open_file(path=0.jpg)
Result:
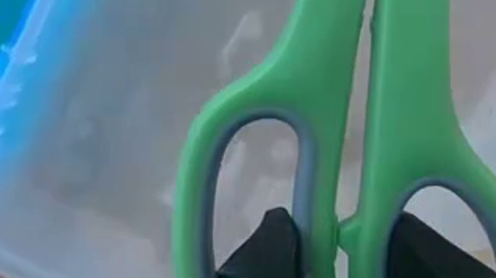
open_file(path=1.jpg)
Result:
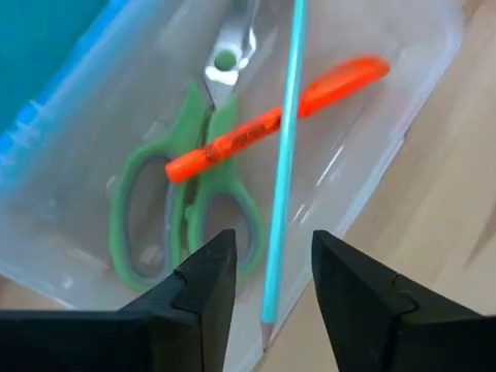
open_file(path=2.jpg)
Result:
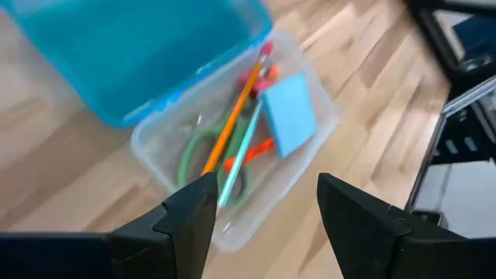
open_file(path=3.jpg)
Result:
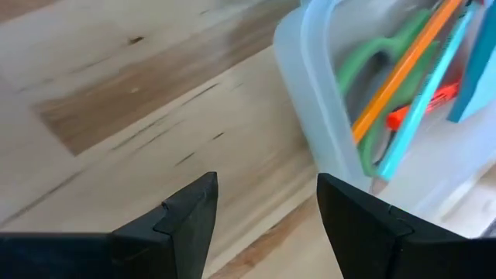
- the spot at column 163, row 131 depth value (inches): 4.0
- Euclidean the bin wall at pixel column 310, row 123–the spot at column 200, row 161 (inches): 2.2
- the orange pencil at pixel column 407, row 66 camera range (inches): 5.5
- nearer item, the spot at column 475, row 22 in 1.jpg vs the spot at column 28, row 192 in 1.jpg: spot at column 28, row 192 in 1.jpg
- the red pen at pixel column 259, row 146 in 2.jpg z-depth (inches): 11.3
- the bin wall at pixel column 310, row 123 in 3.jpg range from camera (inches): 4.9
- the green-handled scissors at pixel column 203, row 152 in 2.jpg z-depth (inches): 10.0
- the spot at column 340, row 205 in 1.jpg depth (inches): 7.8
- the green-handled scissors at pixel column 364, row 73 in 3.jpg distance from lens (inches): 5.5
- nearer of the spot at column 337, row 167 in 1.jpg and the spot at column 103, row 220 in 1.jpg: spot at column 103, row 220 in 1.jpg
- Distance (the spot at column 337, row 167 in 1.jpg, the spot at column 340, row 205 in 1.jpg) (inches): 0.9
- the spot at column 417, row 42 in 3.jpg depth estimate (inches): 5.5
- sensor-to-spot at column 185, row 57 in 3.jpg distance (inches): 3.9
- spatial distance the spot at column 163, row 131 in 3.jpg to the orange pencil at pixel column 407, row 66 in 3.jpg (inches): 5.3
